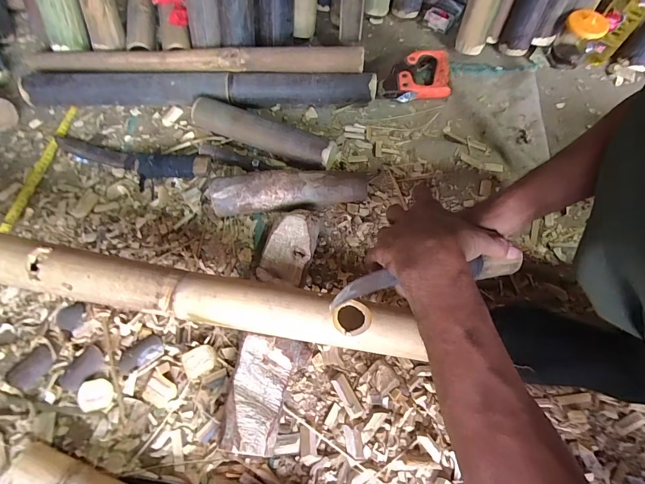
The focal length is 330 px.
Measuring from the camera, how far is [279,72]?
62.0 cm

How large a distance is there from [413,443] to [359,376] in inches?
4.15

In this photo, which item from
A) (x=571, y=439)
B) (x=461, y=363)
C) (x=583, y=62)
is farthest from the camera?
(x=583, y=62)

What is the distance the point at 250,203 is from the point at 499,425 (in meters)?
0.424

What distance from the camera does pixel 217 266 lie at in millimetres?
531

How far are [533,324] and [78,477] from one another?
56.0 cm

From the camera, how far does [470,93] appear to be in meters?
0.686

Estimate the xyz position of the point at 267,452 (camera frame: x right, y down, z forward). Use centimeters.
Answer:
(-6.4, 24.4, 38.8)

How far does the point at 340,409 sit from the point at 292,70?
0.572 m

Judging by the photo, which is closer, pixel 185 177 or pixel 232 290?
pixel 232 290

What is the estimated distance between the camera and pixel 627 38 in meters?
0.703

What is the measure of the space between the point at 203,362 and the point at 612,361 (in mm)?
488

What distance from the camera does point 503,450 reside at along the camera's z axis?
0.663 feet

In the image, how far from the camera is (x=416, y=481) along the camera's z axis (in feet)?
1.391

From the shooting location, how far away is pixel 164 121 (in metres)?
0.635

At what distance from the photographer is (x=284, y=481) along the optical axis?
1.366ft

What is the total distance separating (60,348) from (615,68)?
1.168 m

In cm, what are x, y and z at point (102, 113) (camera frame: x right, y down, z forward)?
(-42.4, -24.7, 64.5)

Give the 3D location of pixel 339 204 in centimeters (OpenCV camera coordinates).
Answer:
(3.0, -6.4, 58.1)

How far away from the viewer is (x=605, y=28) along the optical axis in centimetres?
66.3

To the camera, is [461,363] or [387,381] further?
[387,381]

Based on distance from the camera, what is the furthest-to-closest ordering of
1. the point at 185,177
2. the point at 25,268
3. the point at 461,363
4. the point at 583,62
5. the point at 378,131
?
the point at 583,62, the point at 378,131, the point at 185,177, the point at 25,268, the point at 461,363

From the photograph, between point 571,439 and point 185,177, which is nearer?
point 571,439
